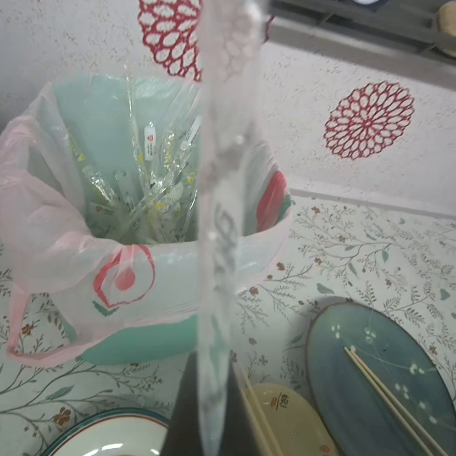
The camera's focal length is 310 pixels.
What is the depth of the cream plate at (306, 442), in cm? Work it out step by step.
Actual size ≈ 5.7 cm
Edges: (276, 438), (319, 417)
Size in pixels = √((319 − 276)² + (438 − 417)²) = 48 px
Distance from the camera = focal length × actual size / size in pixels = 310 × 5.7 / 48 = 36.8 cm
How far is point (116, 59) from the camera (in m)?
0.508
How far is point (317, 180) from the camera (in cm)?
70.1
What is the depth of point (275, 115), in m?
0.588
